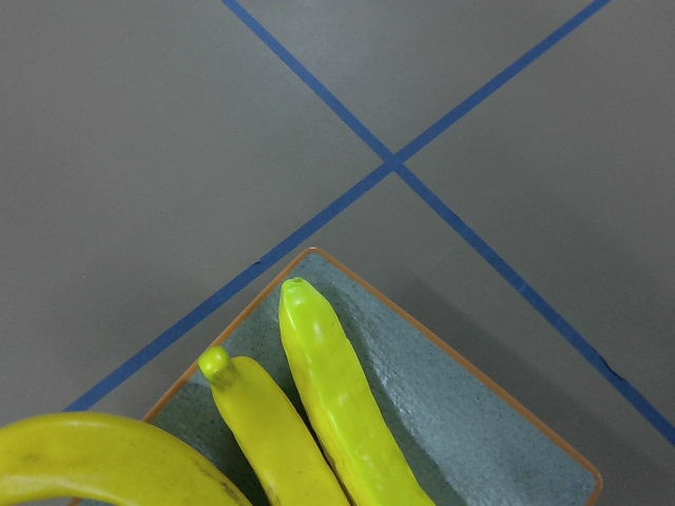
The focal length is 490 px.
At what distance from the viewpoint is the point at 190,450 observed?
0.239 metres

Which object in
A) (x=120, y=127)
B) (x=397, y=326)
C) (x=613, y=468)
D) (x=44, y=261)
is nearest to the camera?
(x=397, y=326)

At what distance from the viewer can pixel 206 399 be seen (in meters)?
0.275

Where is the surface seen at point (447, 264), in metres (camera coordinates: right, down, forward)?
(0.082, 0.007, 0.366)

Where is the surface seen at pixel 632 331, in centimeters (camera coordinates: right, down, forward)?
(21.3, 5.5, 35.3)

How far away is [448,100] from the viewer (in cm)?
41.5

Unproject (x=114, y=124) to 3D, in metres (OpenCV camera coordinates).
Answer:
(-0.181, -0.106, 0.397)

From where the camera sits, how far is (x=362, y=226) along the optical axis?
374mm

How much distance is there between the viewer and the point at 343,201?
0.381m

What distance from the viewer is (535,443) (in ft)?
0.882

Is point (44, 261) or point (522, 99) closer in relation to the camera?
point (44, 261)

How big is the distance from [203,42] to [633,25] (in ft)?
1.289

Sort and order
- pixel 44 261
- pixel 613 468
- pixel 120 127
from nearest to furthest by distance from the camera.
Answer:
pixel 613 468 → pixel 44 261 → pixel 120 127

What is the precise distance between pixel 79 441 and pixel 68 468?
0.46 inches

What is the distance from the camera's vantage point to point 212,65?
0.420 metres

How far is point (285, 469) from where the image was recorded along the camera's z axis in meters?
0.239

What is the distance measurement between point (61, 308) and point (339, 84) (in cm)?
27.8

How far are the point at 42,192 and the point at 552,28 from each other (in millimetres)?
457

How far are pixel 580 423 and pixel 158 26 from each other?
463mm

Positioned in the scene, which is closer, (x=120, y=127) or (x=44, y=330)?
(x=44, y=330)

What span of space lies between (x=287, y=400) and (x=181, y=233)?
169 millimetres

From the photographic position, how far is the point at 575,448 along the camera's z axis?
1.066ft

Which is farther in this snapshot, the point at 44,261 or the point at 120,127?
the point at 120,127
